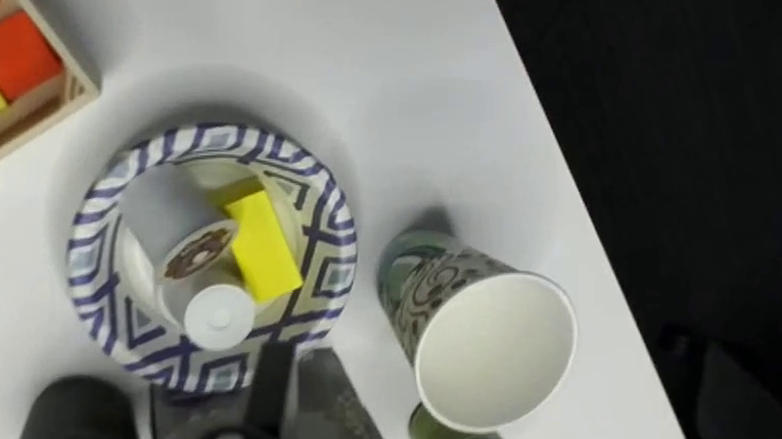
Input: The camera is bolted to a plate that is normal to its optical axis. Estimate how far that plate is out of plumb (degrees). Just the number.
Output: 64
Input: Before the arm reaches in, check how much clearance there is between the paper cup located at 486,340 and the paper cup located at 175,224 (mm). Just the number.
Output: 91
